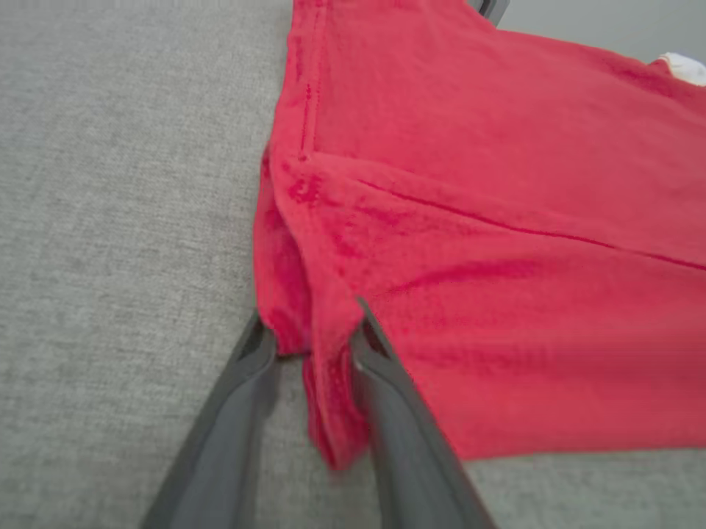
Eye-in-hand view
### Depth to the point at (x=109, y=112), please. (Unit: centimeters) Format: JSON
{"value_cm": 12.3}

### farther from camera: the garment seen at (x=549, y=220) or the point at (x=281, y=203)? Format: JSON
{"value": "garment seen at (x=549, y=220)"}

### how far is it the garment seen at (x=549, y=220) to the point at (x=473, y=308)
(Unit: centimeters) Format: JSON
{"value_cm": 5.4}

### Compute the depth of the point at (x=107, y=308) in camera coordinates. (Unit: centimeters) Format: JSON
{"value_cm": 8.5}

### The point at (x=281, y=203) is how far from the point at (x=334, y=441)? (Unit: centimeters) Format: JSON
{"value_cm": 7.0}

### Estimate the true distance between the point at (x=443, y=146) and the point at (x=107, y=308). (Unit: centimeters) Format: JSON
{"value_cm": 13.6}

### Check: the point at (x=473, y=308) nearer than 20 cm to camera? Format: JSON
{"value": true}

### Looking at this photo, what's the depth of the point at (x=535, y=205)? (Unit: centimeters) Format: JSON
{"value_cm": 14.8}

